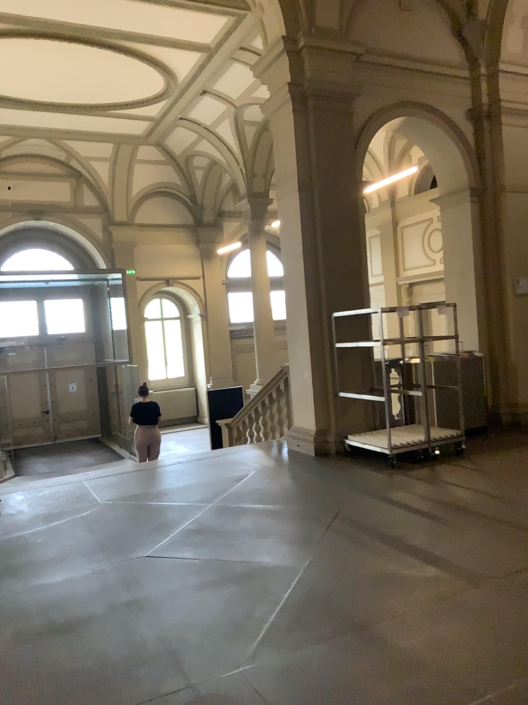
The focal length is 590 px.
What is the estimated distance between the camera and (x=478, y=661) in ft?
8.42

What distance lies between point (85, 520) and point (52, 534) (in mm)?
334

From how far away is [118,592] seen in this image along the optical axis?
3.52 metres

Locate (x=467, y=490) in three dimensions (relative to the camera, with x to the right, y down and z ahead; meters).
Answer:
(1.71, 1.18, 4.98)

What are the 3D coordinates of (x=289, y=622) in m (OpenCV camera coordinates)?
(0.12, 1.39, 3.00)

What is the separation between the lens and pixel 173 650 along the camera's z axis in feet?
9.28

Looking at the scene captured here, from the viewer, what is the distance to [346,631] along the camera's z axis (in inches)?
113

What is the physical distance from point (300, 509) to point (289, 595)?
1490 mm

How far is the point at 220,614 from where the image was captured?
3146 mm

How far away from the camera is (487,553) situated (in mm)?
3689

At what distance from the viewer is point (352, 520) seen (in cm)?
443

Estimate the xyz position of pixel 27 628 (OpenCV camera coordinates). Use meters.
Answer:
(-1.28, 1.49, 3.17)

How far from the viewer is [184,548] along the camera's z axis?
4145mm

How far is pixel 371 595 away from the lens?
323cm
